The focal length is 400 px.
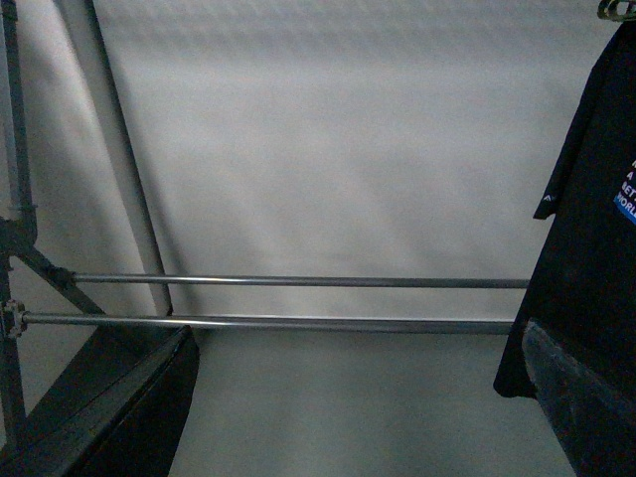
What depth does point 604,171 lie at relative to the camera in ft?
2.114

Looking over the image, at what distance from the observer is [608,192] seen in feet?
2.113

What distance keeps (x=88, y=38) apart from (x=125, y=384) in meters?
1.241

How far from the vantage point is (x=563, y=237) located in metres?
0.741

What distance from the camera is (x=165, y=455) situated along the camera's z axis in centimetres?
8.4

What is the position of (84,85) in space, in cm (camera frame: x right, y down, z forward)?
(-61.4, -41.4, 103.1)

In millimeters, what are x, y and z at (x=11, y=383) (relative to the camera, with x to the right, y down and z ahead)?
(-744, 339, 951)

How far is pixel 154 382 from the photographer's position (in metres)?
0.078

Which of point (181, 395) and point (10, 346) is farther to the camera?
point (10, 346)

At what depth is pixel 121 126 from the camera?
3.827ft

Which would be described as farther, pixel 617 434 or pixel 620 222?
pixel 620 222

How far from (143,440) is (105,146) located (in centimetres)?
122.8

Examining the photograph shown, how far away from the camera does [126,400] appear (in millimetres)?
72

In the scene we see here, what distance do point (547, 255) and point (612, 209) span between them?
161 millimetres

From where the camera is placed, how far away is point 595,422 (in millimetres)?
76

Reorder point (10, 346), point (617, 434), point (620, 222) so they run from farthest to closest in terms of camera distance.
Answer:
1. point (10, 346)
2. point (620, 222)
3. point (617, 434)

